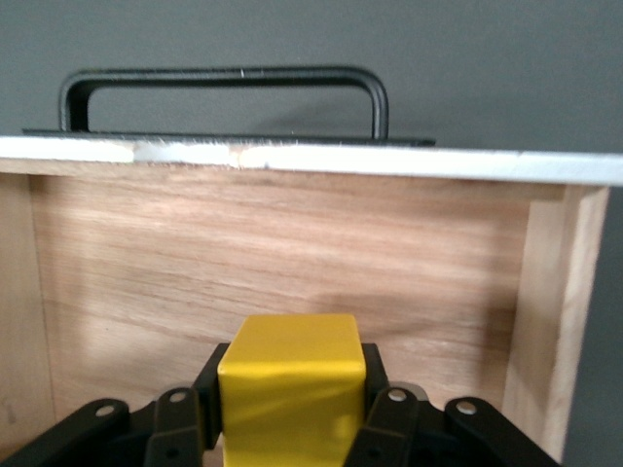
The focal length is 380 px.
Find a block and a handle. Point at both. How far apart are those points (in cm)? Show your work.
Block: pixel (290, 369), depth ≈ 12.2 cm
Handle: pixel (81, 85), depth ≈ 18.3 cm
Difference in the image plane ≈ 15.9 cm
Depth difference = 18.3 - 12.2 = 6.1 cm
Straight-line distance = √(difference in the image plane² + depth difference²) = √(15.9² + 6.1²) = 17.0 cm
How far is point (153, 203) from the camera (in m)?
0.224
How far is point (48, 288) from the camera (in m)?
0.249
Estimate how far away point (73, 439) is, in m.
0.096
